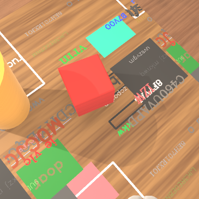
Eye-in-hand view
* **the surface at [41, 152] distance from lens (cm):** 24
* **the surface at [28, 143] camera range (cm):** 24
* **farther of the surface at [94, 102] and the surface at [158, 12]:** surface at [158, 12]
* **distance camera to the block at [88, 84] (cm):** 21
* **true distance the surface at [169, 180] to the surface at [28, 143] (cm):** 15
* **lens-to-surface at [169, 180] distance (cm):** 22
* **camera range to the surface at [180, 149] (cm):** 23
